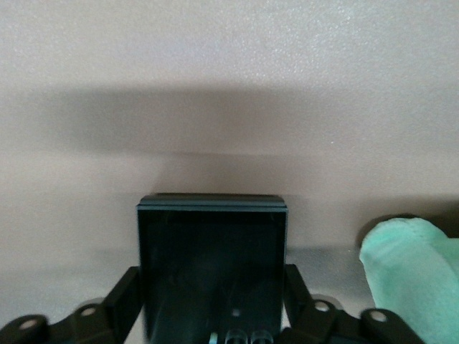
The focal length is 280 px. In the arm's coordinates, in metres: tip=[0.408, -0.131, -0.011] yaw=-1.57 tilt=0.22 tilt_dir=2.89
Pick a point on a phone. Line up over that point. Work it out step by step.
Phone: at (212, 261)
Going straight down, the gripper lands at: (212, 274)
Offset right in the image ≈ 0.003 m
Offset up in the image ≈ 0.024 m
Image right, in the arm's axes = (cos(yaw), sin(yaw)) = (cos(-1.57), sin(-1.57)) = (0.001, -1.000)
Image up, in the arm's axes = (-sin(yaw), cos(yaw)) = (1.000, 0.001)
Move = offset right × image right + offset up × image up = 0.003 × (0.001, -1.000) + 0.024 × (1.000, 0.001) = (0.024, -0.003) m
Goal = tip + move = (0.408, -0.131) + (0.024, -0.003) = (0.432, -0.134) m
Length of the move = √(0.024² + (-0.003)²) = 0.024 m
Lined up before moving (within 0.02 m)? 0.024 ≥ 0.02, so no
